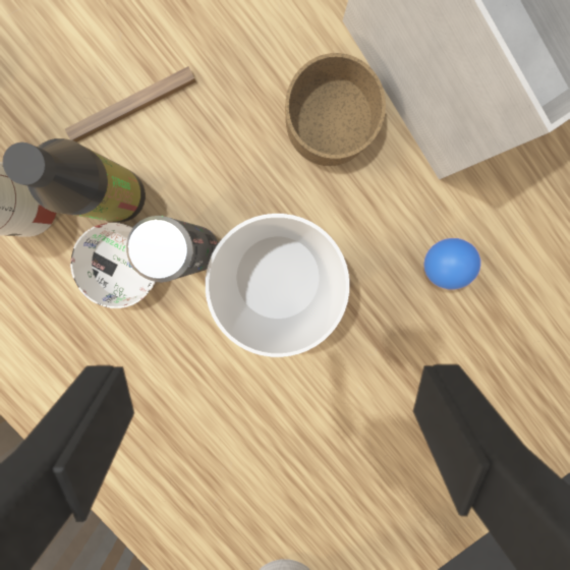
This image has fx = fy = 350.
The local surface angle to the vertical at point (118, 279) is 90 degrees.
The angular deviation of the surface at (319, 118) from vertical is 90 degrees.
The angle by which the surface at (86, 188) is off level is 59 degrees.
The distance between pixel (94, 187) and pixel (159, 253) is 9cm.
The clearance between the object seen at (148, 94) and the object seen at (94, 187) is 4cm.
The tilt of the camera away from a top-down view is 6 degrees.
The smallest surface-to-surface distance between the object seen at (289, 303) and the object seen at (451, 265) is 10cm.
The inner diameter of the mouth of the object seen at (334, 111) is 9cm.
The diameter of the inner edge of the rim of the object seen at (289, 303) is 12cm.
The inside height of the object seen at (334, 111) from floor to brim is 4cm.
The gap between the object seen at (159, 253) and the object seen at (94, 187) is 5cm.
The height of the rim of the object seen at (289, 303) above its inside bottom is 9cm.
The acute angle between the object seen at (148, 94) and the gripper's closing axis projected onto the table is 26 degrees.
